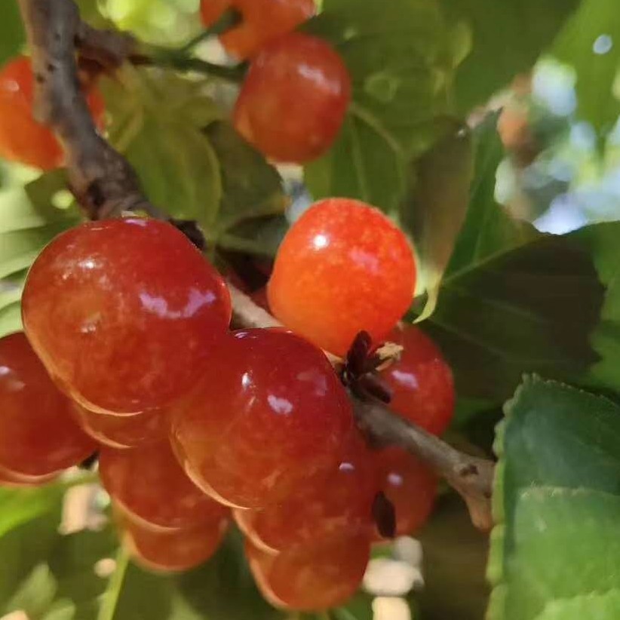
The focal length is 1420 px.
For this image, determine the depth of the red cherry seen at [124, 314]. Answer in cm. 11.4
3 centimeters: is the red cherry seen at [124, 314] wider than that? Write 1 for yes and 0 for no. 0
